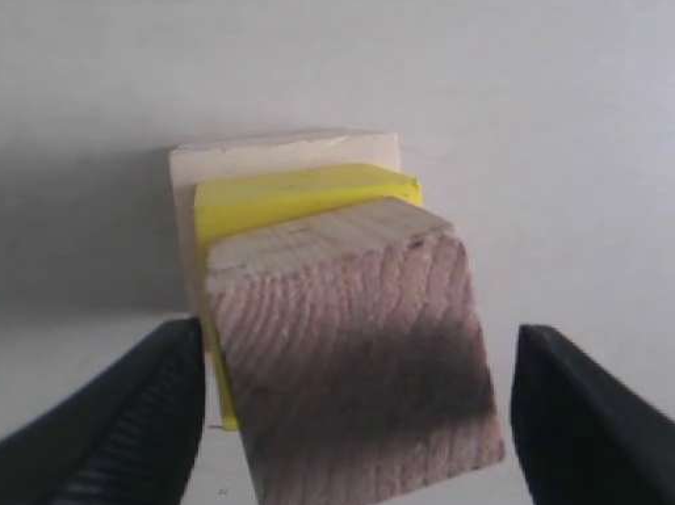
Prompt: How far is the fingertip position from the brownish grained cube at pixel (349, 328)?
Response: About 10 millimetres.

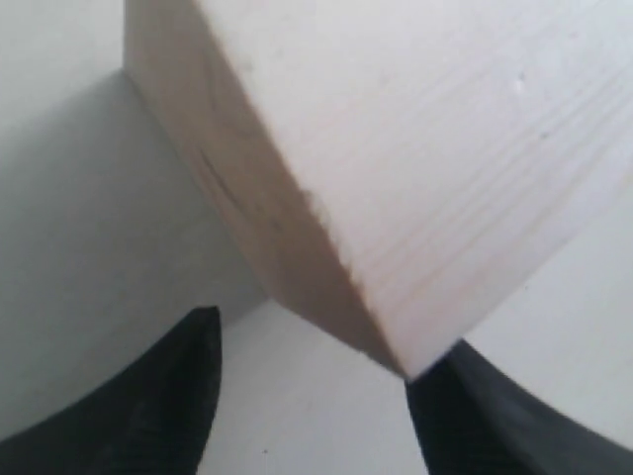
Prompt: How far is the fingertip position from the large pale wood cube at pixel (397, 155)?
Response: About 64 millimetres.

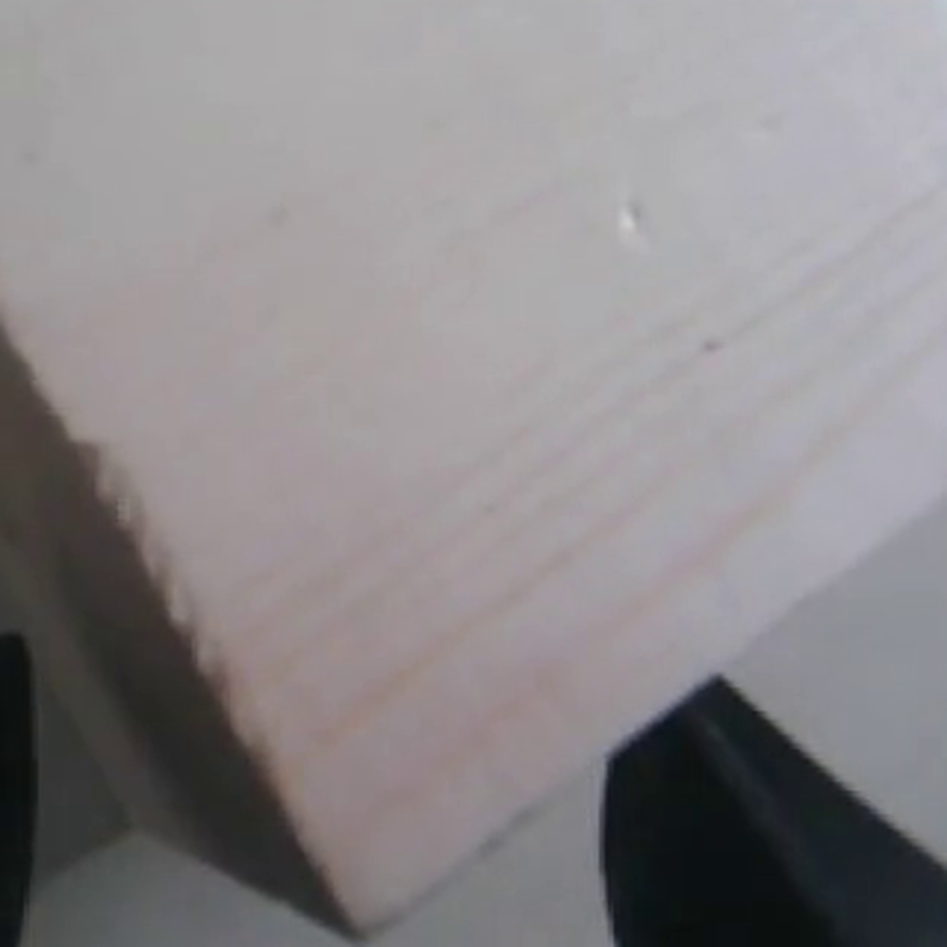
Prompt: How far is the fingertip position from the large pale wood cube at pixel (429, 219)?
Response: About 49 millimetres.

